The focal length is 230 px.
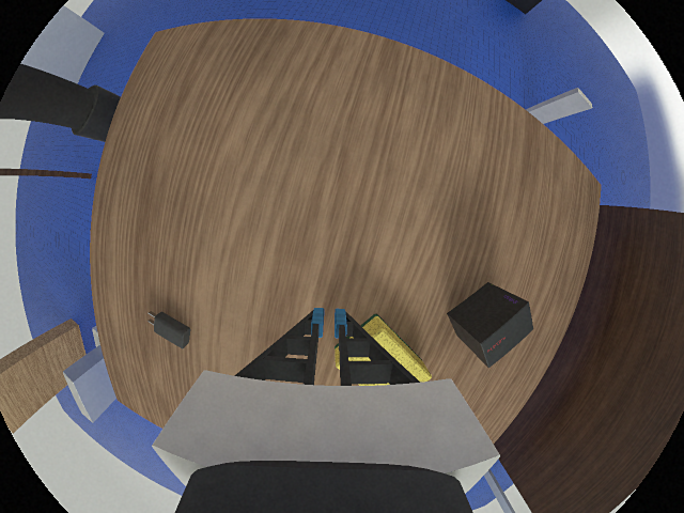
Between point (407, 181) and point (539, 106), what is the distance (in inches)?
58.08

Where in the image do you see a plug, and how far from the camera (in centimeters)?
(170, 329), 21.8 centimeters

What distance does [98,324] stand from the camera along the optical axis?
0.763 ft

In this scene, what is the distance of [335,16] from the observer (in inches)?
32.46

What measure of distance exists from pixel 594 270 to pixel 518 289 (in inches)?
14.02

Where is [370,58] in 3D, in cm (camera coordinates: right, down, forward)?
(3.2, -22.3, 19.5)

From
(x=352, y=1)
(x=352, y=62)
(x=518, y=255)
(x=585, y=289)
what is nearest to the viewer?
(x=352, y=62)

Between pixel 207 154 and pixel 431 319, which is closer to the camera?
pixel 207 154

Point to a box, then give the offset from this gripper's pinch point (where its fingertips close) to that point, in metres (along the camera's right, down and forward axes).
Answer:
(492, 322), offset (0.156, 0.024, 0.033)

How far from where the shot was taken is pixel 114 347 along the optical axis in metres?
0.241

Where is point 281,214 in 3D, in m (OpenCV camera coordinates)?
(-0.060, -0.042, 0.222)

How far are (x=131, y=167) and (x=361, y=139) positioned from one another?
0.954 ft

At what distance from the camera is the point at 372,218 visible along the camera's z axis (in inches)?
8.97

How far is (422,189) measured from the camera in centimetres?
22.5

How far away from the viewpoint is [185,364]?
24.9 cm

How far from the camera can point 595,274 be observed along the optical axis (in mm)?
309

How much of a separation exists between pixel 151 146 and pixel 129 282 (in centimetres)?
18.1

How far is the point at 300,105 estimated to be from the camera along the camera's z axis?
203 millimetres

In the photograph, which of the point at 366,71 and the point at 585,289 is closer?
the point at 366,71
